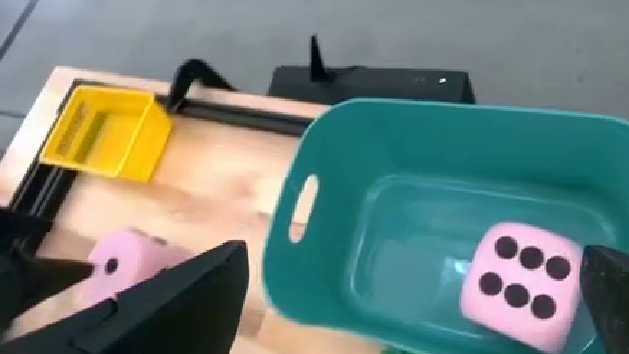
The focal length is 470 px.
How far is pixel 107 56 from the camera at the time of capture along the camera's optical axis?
2.355 metres

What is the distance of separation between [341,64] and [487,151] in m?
1.395

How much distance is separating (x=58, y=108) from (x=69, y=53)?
1.967 m

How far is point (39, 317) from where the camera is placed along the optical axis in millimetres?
630

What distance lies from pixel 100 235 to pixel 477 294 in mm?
501

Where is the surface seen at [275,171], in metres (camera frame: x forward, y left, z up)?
(0.556, 0.043, 0.006)

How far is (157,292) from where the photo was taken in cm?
8.0

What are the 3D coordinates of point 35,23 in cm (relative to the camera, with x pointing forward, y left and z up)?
(276.1, 151.5, 84.0)

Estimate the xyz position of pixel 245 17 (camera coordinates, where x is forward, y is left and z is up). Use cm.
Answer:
(205.2, 28.8, 67.9)

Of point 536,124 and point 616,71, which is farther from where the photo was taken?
point 616,71

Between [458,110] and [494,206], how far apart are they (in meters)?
0.119

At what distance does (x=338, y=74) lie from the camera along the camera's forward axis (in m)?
1.036

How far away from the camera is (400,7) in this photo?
1720 mm

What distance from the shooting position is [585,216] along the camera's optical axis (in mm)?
384

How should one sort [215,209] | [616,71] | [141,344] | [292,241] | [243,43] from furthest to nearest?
1. [243,43]
2. [616,71]
3. [215,209]
4. [292,241]
5. [141,344]

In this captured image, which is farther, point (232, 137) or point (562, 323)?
point (232, 137)

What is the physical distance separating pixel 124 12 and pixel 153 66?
0.477m

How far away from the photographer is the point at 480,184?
0.434 metres

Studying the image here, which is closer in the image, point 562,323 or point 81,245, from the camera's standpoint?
point 562,323

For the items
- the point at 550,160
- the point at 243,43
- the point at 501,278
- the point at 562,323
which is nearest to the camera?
the point at 562,323

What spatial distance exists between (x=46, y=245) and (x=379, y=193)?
18.77 inches

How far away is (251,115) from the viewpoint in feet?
1.945

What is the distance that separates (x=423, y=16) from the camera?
1659 millimetres
